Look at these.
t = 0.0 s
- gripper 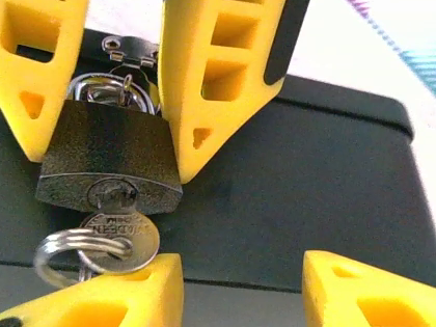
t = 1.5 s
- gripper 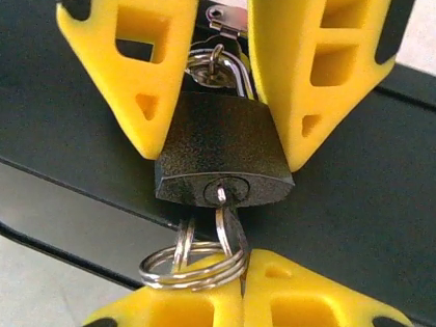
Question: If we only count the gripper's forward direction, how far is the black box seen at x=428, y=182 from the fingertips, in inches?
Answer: 1.4 inches

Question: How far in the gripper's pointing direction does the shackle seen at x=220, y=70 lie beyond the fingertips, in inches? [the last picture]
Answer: 2.0 inches

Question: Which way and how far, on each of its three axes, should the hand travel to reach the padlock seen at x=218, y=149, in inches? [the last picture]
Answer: 0.2 inches to the left; 1.0 inches up; 0.5 inches forward

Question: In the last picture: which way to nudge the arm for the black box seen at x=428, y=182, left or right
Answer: right

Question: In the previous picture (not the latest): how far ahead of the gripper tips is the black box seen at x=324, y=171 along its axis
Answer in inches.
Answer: 2.0 inches

